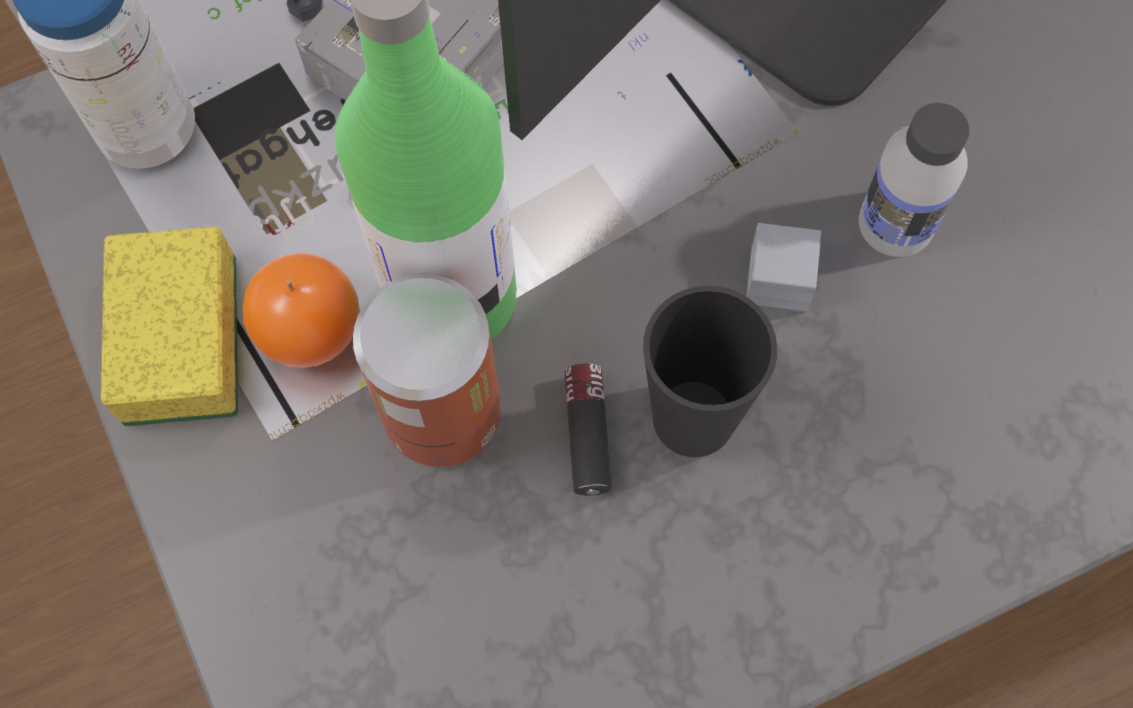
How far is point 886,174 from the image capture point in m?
0.789

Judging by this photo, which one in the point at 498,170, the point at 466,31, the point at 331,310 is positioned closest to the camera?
the point at 498,170

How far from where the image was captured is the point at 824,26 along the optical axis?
2.939 ft

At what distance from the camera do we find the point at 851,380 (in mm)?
827

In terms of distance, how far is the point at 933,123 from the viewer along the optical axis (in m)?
0.758

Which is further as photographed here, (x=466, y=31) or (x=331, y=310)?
(x=466, y=31)

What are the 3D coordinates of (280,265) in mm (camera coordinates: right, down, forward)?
(-155, -48, 795)

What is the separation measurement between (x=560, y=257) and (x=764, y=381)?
7.43 inches

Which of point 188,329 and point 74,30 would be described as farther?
point 188,329

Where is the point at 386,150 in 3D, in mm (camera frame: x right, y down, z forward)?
(-78, -89, 638)

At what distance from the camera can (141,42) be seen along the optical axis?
2.556 ft

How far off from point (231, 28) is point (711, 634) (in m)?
0.471

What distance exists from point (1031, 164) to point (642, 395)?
27.5 cm

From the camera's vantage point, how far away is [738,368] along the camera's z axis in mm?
779

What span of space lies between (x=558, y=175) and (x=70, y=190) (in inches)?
11.45

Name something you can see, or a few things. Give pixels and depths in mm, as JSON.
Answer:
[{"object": "can", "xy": [429, 368], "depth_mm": 701}, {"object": "bottle", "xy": [426, 161], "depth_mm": 641}]

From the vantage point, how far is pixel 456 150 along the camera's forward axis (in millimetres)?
645

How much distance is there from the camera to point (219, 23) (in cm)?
91.2
